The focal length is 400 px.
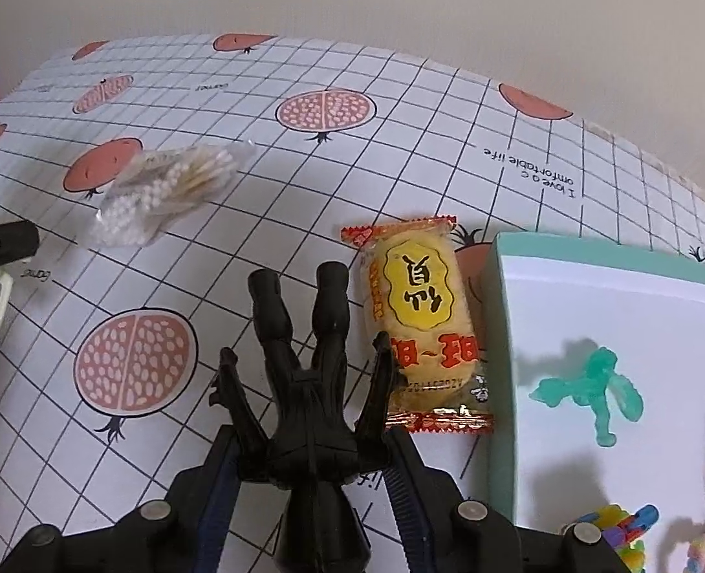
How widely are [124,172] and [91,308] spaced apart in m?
0.086

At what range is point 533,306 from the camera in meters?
0.184

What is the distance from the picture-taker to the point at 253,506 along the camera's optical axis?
13.9 cm

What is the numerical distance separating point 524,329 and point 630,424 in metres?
0.075

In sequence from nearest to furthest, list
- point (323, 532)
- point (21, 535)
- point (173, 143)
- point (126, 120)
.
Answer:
point (323, 532)
point (21, 535)
point (173, 143)
point (126, 120)

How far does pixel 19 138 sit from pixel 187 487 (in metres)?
0.457

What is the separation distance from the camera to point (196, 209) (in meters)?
0.223

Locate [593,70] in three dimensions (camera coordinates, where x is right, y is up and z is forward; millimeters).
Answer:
(218, 197, 269)

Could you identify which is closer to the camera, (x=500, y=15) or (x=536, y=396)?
(x=536, y=396)

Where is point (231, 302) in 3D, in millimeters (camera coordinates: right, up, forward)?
(-59, -8, 189)

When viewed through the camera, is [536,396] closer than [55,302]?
Yes

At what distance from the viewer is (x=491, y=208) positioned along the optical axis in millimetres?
222

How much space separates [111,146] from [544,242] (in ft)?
1.028

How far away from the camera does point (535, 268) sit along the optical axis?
0.187 metres

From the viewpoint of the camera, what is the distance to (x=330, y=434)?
0.104 metres

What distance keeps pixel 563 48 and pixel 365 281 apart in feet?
0.980

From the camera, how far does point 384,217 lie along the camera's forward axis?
8.53 inches

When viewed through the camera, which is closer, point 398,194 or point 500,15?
point 398,194

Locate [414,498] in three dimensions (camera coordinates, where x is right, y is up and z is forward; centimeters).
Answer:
(1.5, -4.6, 7.8)

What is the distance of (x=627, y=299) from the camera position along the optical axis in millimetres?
187

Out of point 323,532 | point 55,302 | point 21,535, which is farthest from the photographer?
point 55,302

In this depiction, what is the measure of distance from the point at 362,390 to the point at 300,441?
0.067 m

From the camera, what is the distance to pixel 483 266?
0.606 ft
